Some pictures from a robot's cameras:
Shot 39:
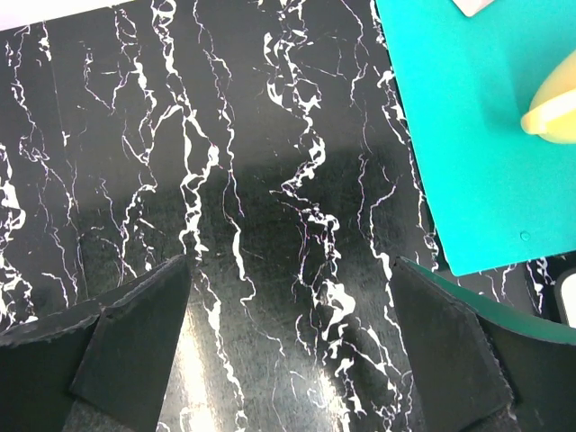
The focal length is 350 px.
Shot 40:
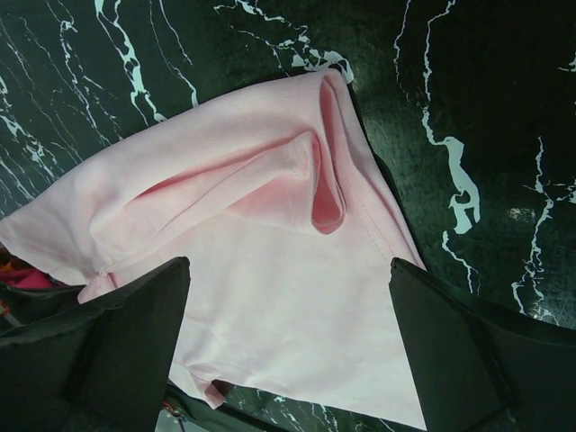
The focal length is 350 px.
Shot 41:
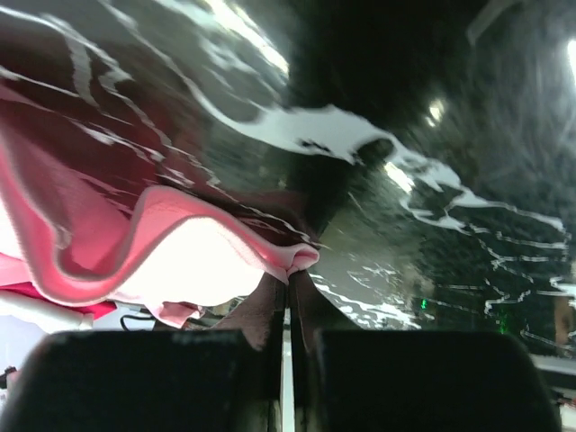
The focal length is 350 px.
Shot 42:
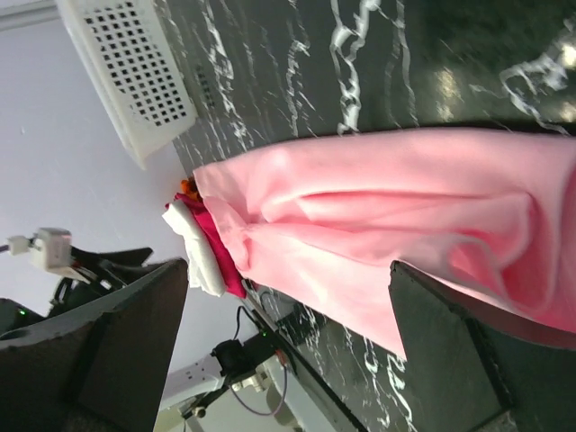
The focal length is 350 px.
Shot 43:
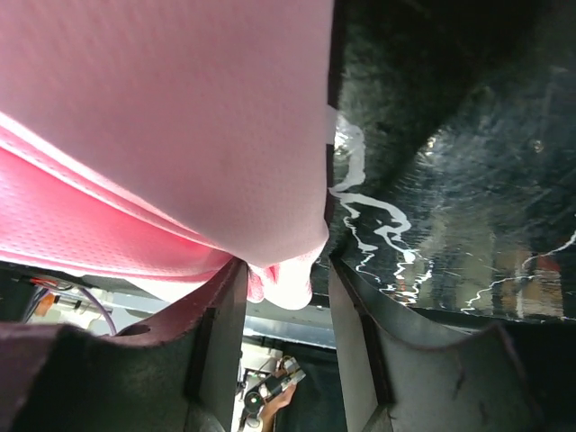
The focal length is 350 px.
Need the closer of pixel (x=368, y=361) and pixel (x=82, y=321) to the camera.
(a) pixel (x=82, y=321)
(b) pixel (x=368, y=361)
b
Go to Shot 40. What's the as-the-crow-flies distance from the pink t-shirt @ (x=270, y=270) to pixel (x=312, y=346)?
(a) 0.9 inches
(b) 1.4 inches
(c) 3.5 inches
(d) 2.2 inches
c
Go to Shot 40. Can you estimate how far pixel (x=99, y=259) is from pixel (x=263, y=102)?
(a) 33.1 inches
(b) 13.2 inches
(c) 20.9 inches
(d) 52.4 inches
b
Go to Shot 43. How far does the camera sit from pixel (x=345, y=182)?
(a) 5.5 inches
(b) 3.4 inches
b
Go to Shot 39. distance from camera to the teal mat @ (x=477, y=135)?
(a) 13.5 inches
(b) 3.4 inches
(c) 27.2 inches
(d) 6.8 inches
a
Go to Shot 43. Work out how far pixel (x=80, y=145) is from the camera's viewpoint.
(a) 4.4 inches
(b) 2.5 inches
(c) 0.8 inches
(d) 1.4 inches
b
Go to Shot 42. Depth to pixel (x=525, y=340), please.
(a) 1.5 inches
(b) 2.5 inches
b
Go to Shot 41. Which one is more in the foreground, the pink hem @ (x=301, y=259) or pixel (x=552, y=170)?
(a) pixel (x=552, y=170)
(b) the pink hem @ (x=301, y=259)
a
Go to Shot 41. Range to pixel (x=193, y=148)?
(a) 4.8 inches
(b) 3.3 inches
b
